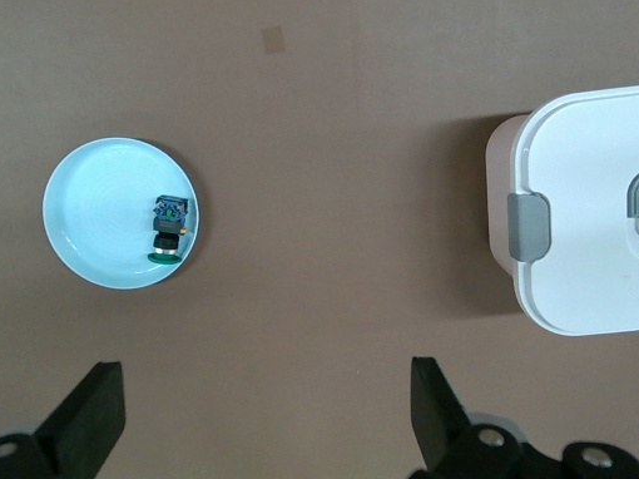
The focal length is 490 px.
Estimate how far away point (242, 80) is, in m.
0.577
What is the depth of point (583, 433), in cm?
65.8
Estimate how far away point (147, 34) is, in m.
0.566
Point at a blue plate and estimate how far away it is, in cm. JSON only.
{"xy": [103, 189], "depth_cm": 58.9}
